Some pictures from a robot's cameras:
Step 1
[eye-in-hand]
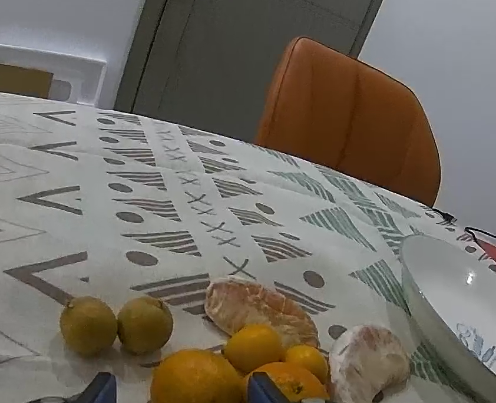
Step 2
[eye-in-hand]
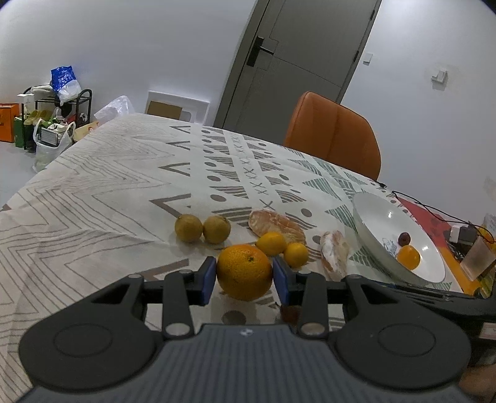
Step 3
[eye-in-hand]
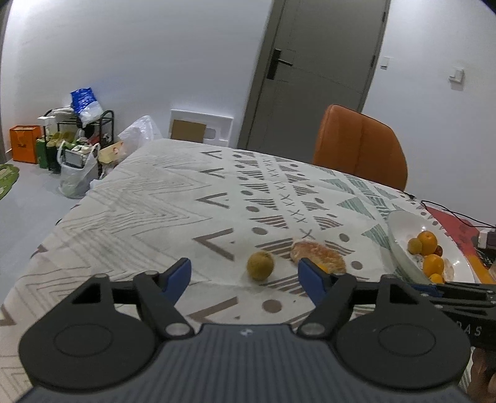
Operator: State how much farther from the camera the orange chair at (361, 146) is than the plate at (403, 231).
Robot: 17.9 inches
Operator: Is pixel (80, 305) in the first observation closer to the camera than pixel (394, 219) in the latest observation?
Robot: yes
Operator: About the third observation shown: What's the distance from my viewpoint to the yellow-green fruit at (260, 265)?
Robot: 8.2 inches
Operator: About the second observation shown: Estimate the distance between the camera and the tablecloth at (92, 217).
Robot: 7.1 inches
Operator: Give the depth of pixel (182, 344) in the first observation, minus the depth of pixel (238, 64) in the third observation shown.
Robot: -46.1 inches
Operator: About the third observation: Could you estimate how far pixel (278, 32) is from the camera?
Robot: 49.2 inches
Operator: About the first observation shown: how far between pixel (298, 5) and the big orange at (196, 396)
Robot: 68.2 inches
